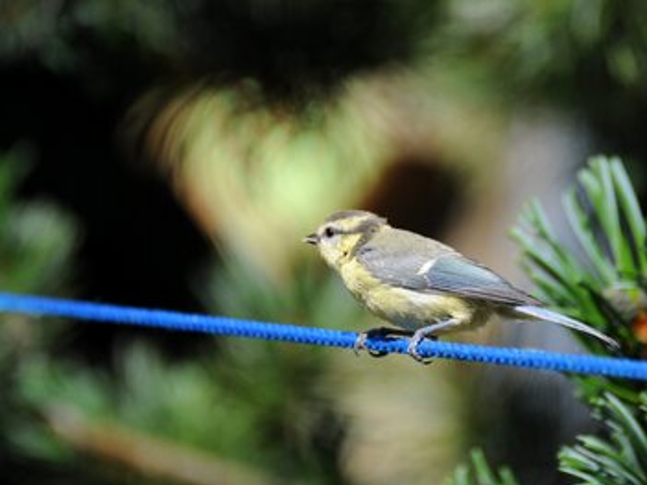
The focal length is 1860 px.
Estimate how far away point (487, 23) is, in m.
0.752
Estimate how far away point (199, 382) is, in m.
0.772
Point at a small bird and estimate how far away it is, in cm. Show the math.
Location: (423, 281)
Edges: (305, 240), (614, 347)
Apparent size = sqrt((614 - 305)^2 + (347 - 240)^2) = 327 px
Real size: about 11.2 cm
Distance from the camera = focal length * real size / apparent size = 1860 * 11.2 / 327 = 63.7 cm
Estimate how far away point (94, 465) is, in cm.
76.0
